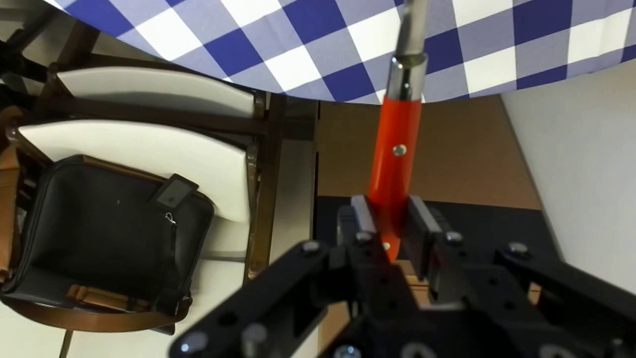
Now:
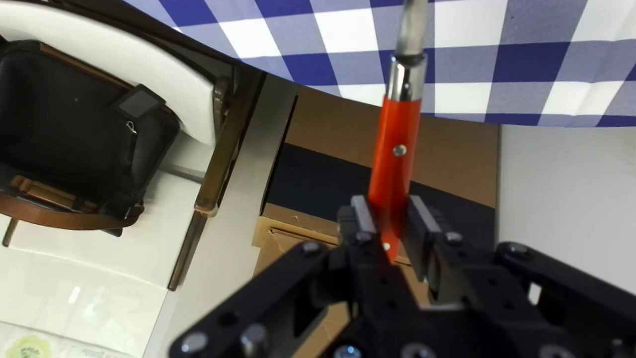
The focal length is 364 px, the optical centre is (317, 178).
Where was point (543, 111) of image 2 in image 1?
[569, 61]
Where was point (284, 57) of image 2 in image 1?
[324, 78]
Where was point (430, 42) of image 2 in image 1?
[451, 23]
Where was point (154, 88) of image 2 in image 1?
[187, 174]
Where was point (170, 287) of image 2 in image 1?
out of view
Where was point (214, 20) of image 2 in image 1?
[260, 59]
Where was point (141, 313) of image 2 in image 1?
out of view
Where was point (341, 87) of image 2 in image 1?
[378, 94]
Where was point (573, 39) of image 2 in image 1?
out of view
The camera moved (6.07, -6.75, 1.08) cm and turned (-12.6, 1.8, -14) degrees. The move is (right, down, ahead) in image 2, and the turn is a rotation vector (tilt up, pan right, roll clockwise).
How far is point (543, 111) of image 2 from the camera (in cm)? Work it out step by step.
In image 1: (569, 61)
Lens distortion: small
With the camera's turn undone = (569, 61) rotated by (12.6, -1.8, 14) degrees = (603, 40)
Shift in y = 40 - 111 = -71 px
Pixels from centre = 40 - 178 = -138 px
Depth = (focal length * move down - pixels from centre * move ahead) / shift = (364 * (-6.75) - (-138) * 1.08) / (-71) = (-2457 - (-149.04)) / (-71) = -2307.96 / (-71) = 32.5 cm
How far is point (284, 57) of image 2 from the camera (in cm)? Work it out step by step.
In image 1: (324, 78)
Lens distortion: small
With the camera's turn undone = (324, 78) rotated by (12.6, -1.8, 14) degrees = (349, -10)
Shift in y = -10 - 57 = -67 px
Pixels from centre = -10 - 178 = -188 px
Depth = (focal length * move down - pixels from centre * move ahead) / shift = (364 * (-6.75) - (-188) * 1.08) / (-67) = (-2457 - (-203.04)) / (-67) = -2253.96 / (-67) = 33.6 cm
